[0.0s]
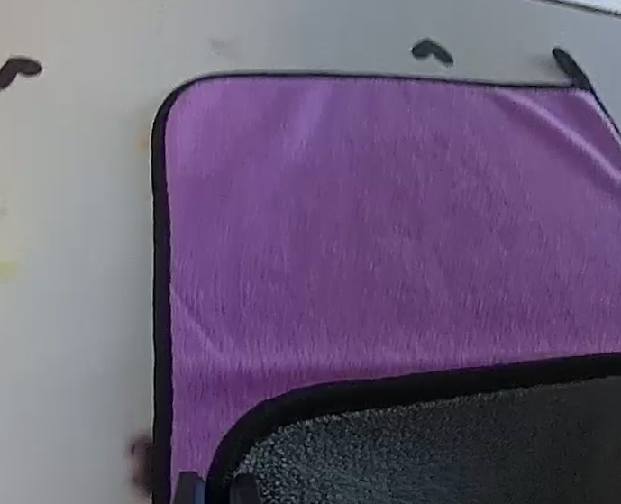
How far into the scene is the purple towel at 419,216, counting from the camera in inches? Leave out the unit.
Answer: 12.9
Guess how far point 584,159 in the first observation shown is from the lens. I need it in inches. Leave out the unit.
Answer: 14.8
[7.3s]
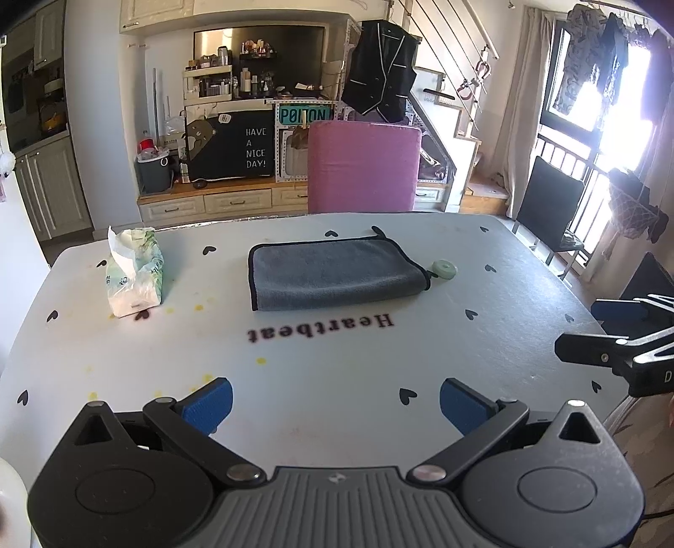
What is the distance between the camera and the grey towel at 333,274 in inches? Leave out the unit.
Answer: 21.2
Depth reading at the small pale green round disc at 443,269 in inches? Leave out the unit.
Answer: 22.8
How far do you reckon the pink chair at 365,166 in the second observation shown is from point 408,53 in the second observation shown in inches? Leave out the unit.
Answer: 34.1
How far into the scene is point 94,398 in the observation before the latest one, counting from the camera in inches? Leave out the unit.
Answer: 9.9
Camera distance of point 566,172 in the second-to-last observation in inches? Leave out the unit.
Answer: 14.4
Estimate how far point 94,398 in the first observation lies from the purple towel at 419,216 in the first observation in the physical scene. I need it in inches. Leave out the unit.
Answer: 6.9
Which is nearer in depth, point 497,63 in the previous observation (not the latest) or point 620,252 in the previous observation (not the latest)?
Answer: point 620,252 in the previous observation (not the latest)
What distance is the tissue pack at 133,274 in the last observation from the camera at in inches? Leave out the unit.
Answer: 16.2
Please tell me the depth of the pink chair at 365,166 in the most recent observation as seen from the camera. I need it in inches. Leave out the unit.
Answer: 72.8
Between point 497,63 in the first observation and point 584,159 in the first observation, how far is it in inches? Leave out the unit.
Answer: 3.7
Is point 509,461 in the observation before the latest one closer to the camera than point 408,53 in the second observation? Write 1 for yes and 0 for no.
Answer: 1
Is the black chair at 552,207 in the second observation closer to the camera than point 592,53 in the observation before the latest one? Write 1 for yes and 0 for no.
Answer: 0
